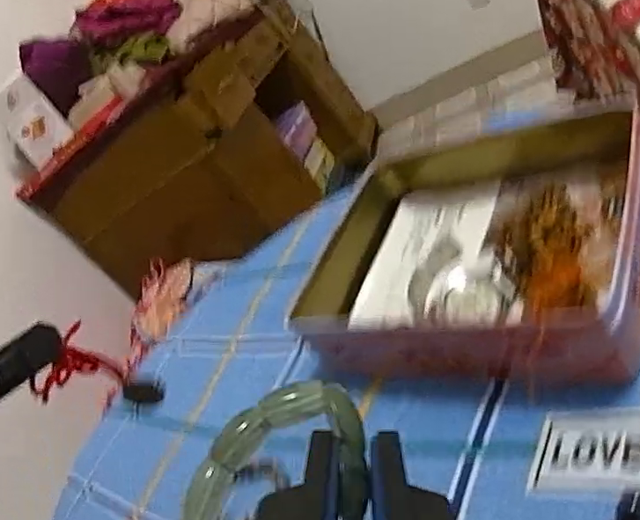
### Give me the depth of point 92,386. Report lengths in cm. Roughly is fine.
From where the picture was taken, point 92,386 is about 136 cm away.

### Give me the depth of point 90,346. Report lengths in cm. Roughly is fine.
From where the picture was taken, point 90,346 is about 141 cm away.

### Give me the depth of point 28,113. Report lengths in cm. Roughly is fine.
From where the picture was taken, point 28,113 is about 127 cm away.

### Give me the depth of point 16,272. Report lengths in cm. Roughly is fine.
From where the picture was taken, point 16,272 is about 130 cm away.

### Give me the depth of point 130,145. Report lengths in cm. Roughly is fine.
From where the picture was taken, point 130,145 is about 126 cm away.

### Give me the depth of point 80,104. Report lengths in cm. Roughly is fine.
From where the picture was taken, point 80,104 is about 136 cm away.

